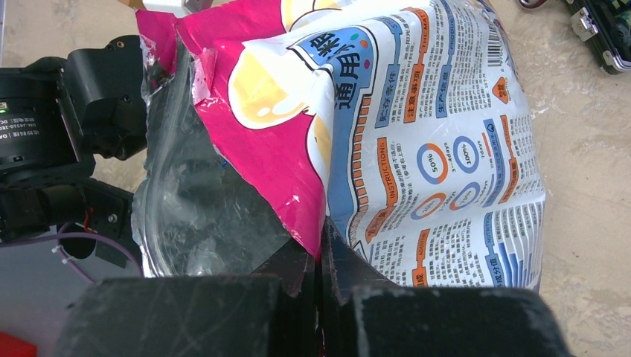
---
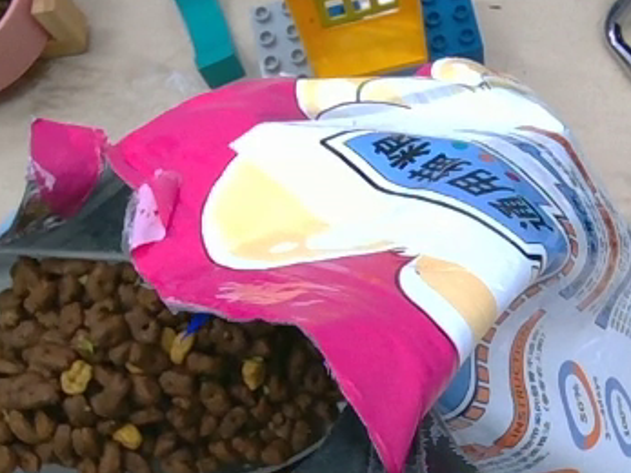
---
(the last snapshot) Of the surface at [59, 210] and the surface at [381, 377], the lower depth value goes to the surface at [381, 377].
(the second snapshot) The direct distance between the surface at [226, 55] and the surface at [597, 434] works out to 0.379 m.
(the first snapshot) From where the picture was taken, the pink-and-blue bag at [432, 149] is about 0.198 m away.
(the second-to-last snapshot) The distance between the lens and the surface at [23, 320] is 0.628 m.
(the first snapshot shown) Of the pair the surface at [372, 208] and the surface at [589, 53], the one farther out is the surface at [589, 53].
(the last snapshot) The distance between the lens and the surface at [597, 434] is 0.182 m.
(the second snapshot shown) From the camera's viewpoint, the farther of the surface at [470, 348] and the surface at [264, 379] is the surface at [264, 379].
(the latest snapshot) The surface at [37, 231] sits 0.199 m from the camera.
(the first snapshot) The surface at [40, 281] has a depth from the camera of 0.604 m.
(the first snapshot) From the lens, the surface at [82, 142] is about 0.241 m away.
